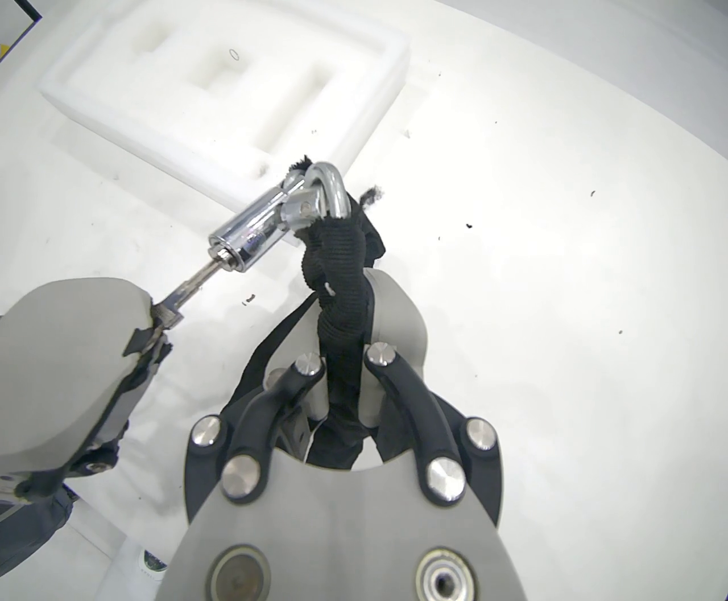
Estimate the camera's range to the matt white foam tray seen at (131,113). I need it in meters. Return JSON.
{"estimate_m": 0.219}

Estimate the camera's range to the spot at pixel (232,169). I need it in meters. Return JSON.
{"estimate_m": 0.210}

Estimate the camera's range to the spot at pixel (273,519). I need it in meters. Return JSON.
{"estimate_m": 0.052}

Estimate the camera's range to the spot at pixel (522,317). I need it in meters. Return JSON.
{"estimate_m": 0.222}

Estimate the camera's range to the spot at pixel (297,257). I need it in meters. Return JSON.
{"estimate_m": 0.234}

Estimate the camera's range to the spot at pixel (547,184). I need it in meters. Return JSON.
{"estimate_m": 0.243}

